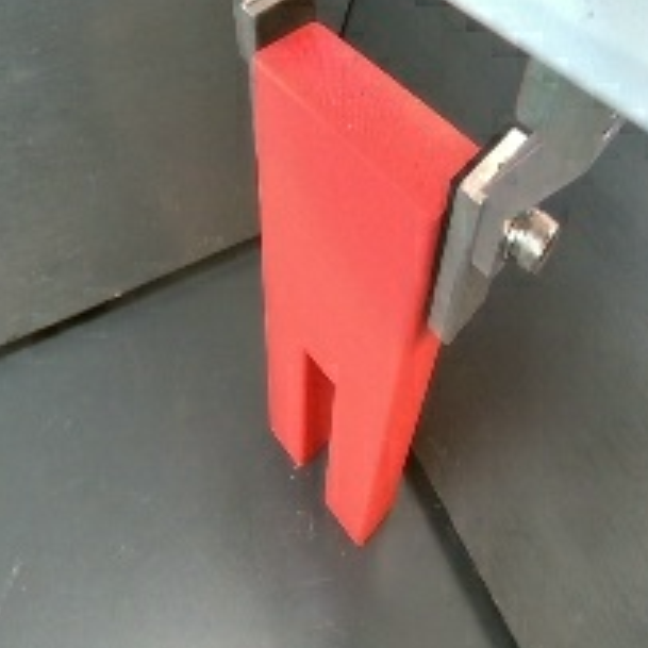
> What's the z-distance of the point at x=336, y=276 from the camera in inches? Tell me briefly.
Around 6 inches.
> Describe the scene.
A red block with a slot cut into its lower end is held upright between two metal gripper jaws. A shiny screw head shows on the right jaw. Dark, smooth panels lie below and behind it, and a pale surface crosses the top right corner.
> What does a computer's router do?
Directs data between networks
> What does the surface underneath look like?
It is a smooth, dark grey surface with a few light marks and visible seams.
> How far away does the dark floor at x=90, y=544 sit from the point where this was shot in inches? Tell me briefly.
9 inches or so.
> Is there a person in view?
No, there is no person in view.
